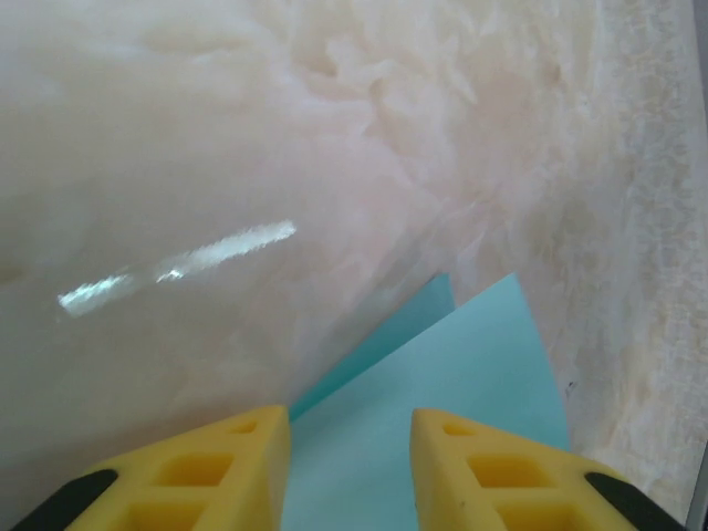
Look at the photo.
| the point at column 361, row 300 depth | 12.0cm |
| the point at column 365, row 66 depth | 12.5cm |
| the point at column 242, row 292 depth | 9.7cm |
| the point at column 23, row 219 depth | 7.1cm |
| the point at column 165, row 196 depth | 8.6cm |
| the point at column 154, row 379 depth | 8.3cm |
